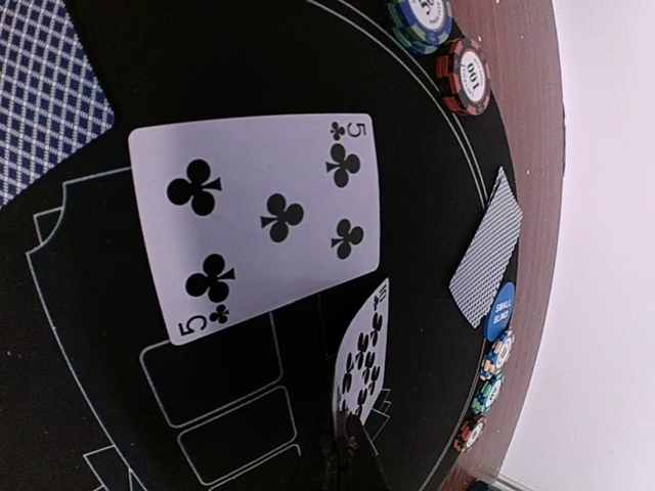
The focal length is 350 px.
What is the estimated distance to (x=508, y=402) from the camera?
0.367 metres

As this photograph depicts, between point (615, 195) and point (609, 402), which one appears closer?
point (615, 195)

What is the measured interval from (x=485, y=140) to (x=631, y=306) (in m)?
0.346

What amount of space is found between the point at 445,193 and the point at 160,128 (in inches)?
5.25

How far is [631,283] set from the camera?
315 mm

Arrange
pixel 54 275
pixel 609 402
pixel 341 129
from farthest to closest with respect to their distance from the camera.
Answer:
pixel 609 402 > pixel 341 129 > pixel 54 275

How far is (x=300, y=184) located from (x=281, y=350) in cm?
5.8

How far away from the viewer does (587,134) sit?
0.319 metres

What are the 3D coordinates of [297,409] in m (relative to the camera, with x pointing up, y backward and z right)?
(-0.068, -0.129, -0.014)

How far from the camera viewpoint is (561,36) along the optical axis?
0.300 metres

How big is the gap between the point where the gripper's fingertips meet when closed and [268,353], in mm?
37

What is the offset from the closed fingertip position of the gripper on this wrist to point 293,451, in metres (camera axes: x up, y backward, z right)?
(-0.037, -0.041, -0.019)

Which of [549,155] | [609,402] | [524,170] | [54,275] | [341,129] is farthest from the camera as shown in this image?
[609,402]

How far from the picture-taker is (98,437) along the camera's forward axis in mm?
78

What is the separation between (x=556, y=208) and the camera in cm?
32.7

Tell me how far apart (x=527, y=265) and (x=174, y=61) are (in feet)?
1.023

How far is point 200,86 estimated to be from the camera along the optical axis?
83 millimetres

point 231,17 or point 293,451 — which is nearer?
point 231,17

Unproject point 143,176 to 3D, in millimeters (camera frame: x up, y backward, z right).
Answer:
(17, -79, -48)

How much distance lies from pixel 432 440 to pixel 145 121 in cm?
26.6

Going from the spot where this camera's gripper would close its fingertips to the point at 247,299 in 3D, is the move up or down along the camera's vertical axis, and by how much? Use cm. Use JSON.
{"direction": "up", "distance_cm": 3.7}

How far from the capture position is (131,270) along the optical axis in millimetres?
81

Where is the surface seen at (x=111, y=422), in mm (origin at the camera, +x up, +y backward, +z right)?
(-55, -81, -67)

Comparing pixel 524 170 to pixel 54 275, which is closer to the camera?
pixel 54 275

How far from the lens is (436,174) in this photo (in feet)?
0.519

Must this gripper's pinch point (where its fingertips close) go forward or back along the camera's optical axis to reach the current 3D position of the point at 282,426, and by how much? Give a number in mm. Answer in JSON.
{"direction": "forward", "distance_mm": 34}
